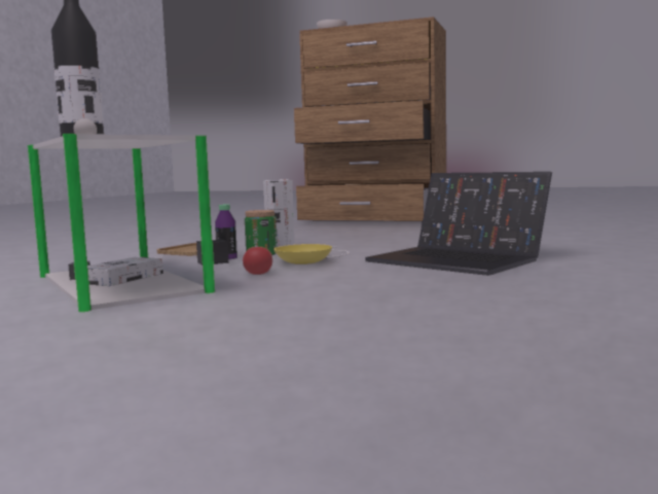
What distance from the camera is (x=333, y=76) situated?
8.614ft

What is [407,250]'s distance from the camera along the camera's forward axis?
162.8 cm

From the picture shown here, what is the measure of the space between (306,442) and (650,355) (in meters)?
0.465

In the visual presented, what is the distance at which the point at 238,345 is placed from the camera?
0.845m

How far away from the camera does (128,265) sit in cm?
131.5

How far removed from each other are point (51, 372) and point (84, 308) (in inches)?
13.13

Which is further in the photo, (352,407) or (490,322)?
(490,322)

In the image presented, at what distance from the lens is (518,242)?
1499 mm

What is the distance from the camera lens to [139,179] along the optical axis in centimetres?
154.3

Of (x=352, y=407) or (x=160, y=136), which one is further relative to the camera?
(x=160, y=136)

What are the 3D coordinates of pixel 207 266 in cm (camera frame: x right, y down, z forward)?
(-23.9, 3.7, 119.7)

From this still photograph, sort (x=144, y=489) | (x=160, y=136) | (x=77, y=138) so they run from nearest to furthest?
(x=144, y=489) → (x=77, y=138) → (x=160, y=136)

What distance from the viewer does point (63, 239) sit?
227.8cm

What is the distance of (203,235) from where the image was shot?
119.0 cm

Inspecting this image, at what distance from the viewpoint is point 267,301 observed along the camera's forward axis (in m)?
1.119

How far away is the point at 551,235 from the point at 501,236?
522 millimetres

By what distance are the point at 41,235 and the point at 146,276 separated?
292 mm

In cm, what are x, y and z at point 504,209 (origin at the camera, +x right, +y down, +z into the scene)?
(45.6, -9.8, 154.7)

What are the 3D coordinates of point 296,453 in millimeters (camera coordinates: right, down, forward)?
(-28, 177, 520)

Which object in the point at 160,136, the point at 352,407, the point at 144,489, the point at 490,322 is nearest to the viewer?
the point at 144,489

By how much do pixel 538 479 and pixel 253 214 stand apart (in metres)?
1.286

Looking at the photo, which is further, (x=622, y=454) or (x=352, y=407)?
(x=352, y=407)

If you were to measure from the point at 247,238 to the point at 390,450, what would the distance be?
1214 mm
